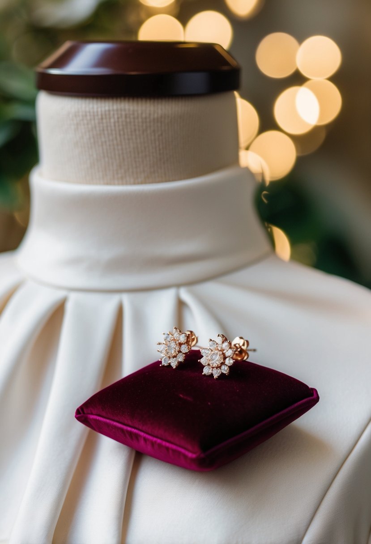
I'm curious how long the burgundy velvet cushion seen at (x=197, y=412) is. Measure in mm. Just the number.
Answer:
100
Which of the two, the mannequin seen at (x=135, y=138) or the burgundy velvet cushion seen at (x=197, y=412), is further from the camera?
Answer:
mannequin
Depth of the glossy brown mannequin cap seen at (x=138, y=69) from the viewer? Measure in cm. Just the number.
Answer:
39.7
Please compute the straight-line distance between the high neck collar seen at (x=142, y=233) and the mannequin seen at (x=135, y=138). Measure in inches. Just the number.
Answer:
1.9
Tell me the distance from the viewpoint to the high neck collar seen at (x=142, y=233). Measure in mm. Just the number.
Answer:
421
